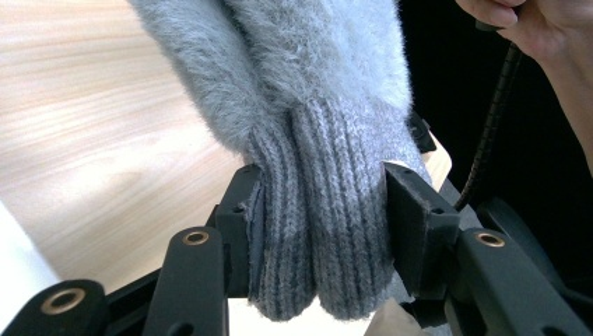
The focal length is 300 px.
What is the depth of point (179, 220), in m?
0.243
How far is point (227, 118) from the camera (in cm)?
9.6
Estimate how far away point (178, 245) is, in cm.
6.4
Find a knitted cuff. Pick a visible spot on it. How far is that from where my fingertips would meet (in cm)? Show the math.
Where the fingertips would meet: at (322, 188), depth ≈ 11.4 cm
Knitted cuff: at (340, 150), depth ≈ 8.8 cm
Ahead = object depth - fingertip depth = 8.8 - 11.4 = -2.6 cm
Right of the fingertips ≈ 0.3 cm
Down from the fingertips ≈ -1.3 cm
Distance = sqrt(ahead^2 + right^2 + down^2) = sqrt((-2.6)^2 + 0.3^2 + (-1.3)^2) = 2.9 cm
